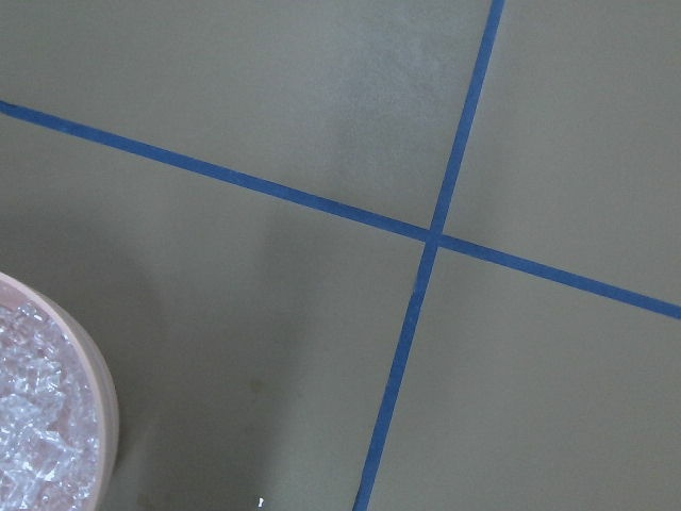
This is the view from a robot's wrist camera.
(1) I'd like to know the distance between the spot at pixel (115, 245) and the spot at pixel (77, 164).
A. 6.8 cm B. 14.5 cm
Solution: A. 6.8 cm
(2) Estimate the distance from the camera to the spot at pixel (77, 164).
A. 9.7 cm B. 70.5 cm C. 18.8 cm D. 36.4 cm
Solution: D. 36.4 cm
(3) Between the spot at pixel (351, 449) and the spot at pixel (445, 185), what's the distance?
A. 13.8 cm B. 20.7 cm
Solution: B. 20.7 cm
